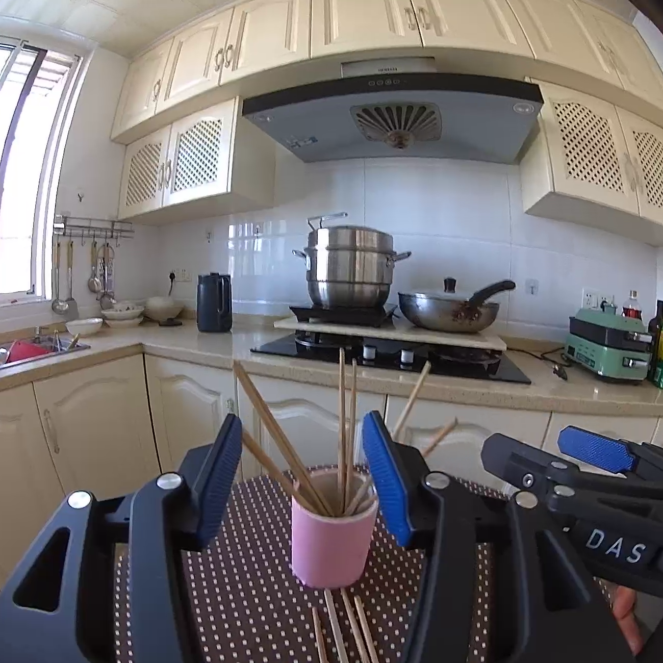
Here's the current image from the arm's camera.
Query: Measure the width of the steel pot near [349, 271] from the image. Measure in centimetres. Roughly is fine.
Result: 27 centimetres
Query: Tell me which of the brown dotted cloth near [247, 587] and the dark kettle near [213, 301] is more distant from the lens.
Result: the dark kettle
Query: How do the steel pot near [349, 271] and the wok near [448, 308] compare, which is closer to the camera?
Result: the wok
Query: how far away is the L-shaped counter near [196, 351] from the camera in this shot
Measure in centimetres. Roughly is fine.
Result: 90 centimetres
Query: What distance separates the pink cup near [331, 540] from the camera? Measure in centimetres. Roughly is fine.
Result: 23 centimetres
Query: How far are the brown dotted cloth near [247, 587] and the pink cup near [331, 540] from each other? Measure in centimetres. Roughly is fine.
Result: 12 centimetres
